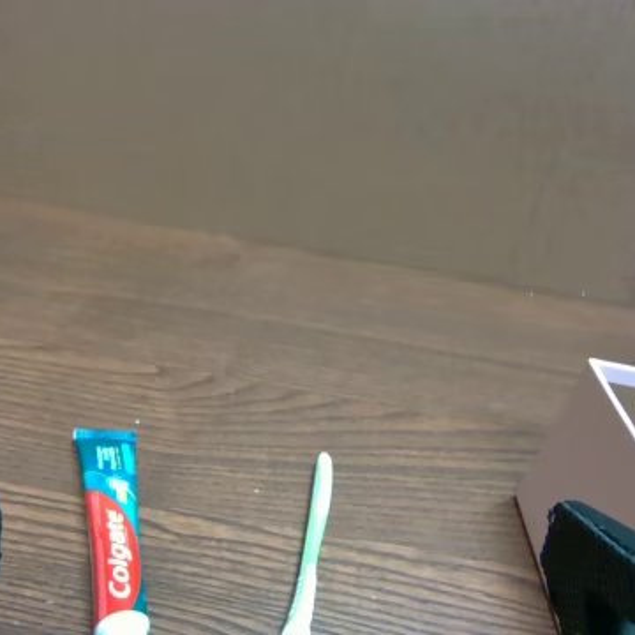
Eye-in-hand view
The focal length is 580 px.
The approach depth from the fingertips to the toothpaste tube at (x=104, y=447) is about 18.1 cm.
Measured left/right from the fingertips, the toothpaste tube sits 9.1 cm left.
